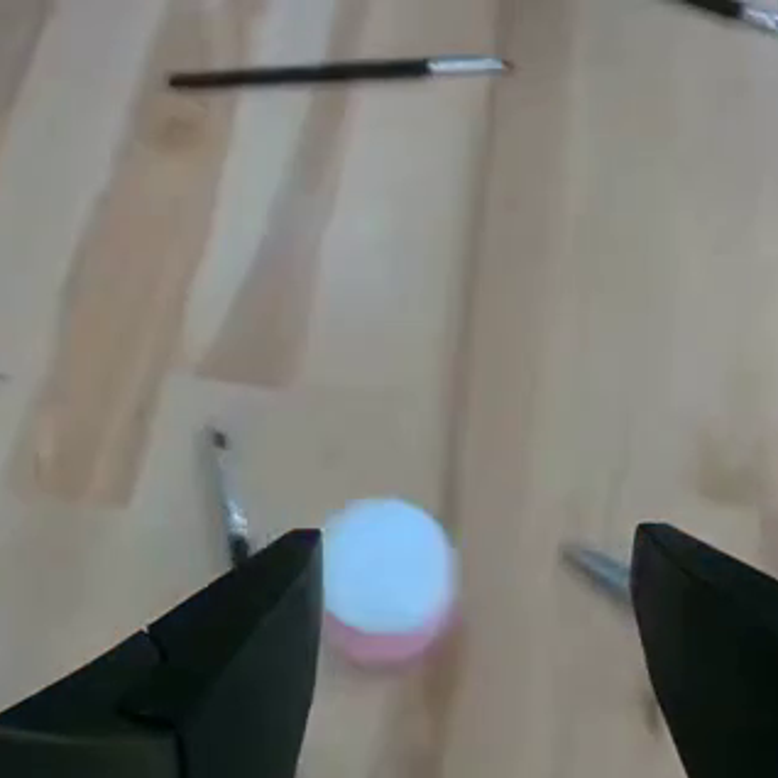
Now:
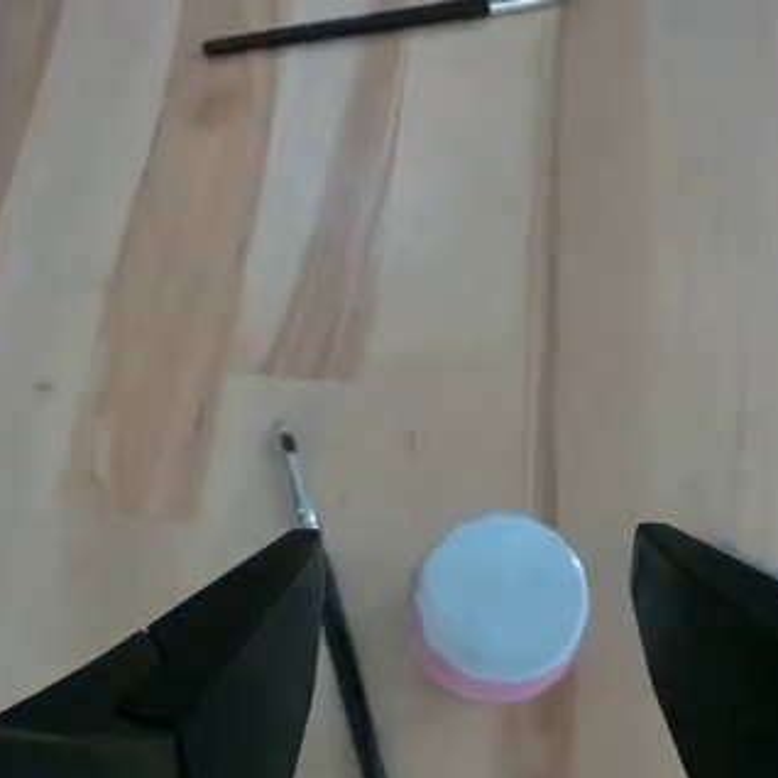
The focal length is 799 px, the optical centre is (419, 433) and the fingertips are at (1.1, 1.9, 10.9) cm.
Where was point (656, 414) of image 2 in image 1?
[548, 434]
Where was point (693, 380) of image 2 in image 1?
[581, 406]
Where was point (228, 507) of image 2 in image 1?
[161, 497]
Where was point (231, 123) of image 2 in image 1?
[190, 149]
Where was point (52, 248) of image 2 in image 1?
[15, 250]
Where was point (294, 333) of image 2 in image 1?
[232, 342]
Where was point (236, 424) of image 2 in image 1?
[172, 421]
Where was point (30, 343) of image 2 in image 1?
out of view
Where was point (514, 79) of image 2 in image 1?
[450, 131]
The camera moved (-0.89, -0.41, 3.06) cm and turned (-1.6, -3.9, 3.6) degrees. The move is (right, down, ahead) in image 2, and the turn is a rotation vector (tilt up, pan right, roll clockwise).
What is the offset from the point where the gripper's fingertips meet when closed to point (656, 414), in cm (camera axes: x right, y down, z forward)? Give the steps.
In image 1: (548, 434)
Lens distortion: small
Corrected for the turn = (548, 434) rotated by (1.6, 3.9, -3.6) degrees = (604, 402)
Shift in x = 604 − 656 = -52 px
Pixels from centre = 604 − 419 = 185 px
Depth = (focal length × move right − pixels from centre × move ahead) / shift = (799 × (-0.89) − 185 × 3.06) / (-52) = (-711.11 − 566.1) / (-52) = -1277.21 / (-52) = 24.6 cm
Right of the camera = (x − centre x) × depth / focal length = (656 − 419) × 24.6 / 799 = 7.3 cm
Down from the camera = (y − centre y) × depth / focal length = (414 − 433) × 24.6 / 799 = -0.6 cm
From the fingertips = (right, down, depth) − fingertips = (7.3, -0.6, 24.6) − (1.1, 1.9, 10.9) = (6.2, -2.5, 13.7) cm
Between the fingers? no
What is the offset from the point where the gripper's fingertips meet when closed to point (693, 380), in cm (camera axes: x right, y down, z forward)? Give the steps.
In image 1: (581, 406)
Lens distortion: small
Corrected for the turn = (581, 406) rotated by (1.6, 3.9, -3.6) degrees = (636, 371)
Shift in x = 636 − 693 = -57 px
Pixels from centre = 636 − 419 = 217 px
Depth = (focal length × move right − pixels from centre × move ahead) / shift = (799 × (-0.89) − 217 × 3.06) / (-57) = (-711.11 − 664.02) / (-57) = -1375.13 / (-57) = 24.1 cm
Right of the camera = (x − centre x) × depth / focal length = (693 − 419) × 24.1 / 799 = 8.3 cm
Down from the camera = (y − centre y) × depth / focal length = (380 − 433) × 24.1 / 799 = -1.6 cm
From the fingertips = (right, down, depth) − fingertips = (8.3, -1.6, 24.1) − (1.1, 1.9, 10.9) = (7.2, -3.5, 13.2) cm
Between the fingers? no
